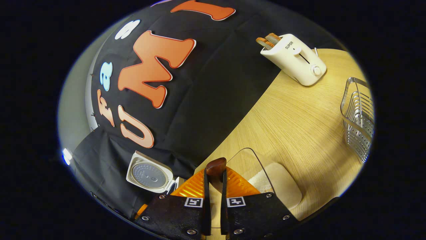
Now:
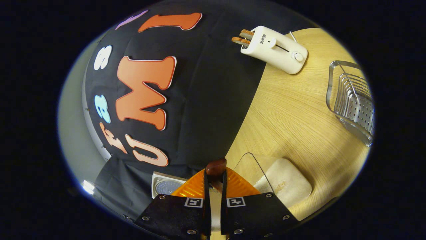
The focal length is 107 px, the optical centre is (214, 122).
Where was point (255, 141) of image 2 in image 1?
[248, 141]
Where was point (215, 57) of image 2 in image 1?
[235, 50]
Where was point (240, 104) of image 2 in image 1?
[243, 102]
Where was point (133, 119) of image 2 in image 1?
[132, 91]
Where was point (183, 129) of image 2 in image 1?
[178, 113]
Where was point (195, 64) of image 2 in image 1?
[214, 52]
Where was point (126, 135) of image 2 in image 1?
[119, 106]
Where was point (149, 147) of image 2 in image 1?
[139, 123]
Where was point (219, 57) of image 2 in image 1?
[239, 51]
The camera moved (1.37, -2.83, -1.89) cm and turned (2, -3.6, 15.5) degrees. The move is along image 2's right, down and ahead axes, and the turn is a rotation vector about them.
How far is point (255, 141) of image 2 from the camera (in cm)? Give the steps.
Same point in image 1: (248, 141)
Lens distortion: too large to triangulate
Depth by eye: about 39.8 cm
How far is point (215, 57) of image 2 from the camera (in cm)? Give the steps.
Same point in image 1: (235, 50)
Lens distortion: too large to triangulate
Depth by eye: about 36.2 cm
